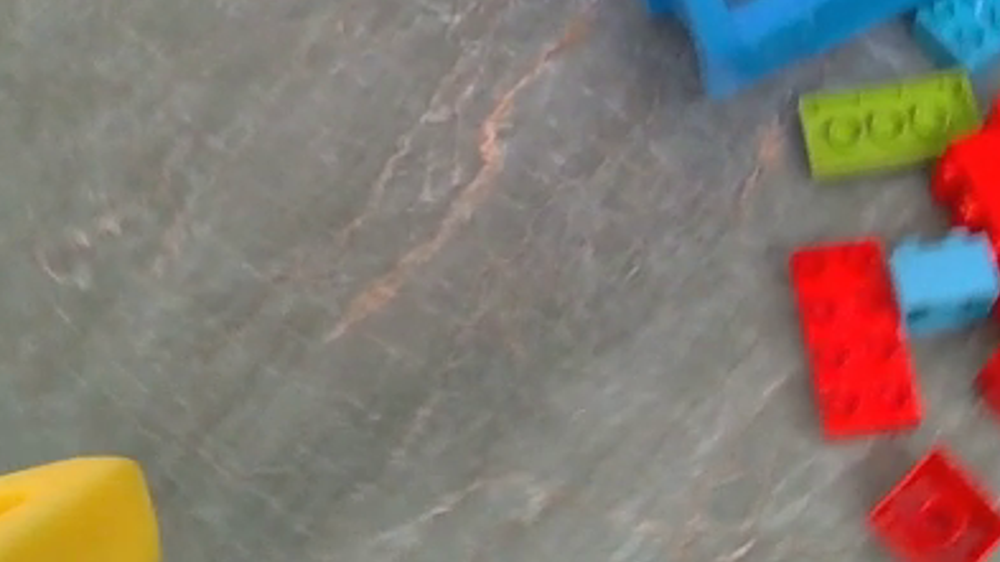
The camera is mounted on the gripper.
The direction the small red lego near (935,522) must move sideways to be horizontally centred in the image is left.
Measured along the camera's axes, the move that sends the light blue brick near (945,281) to where the small red lego near (935,522) is comes to 9 millimeters to the left, 73 millimeters down and 17 millimeters back.
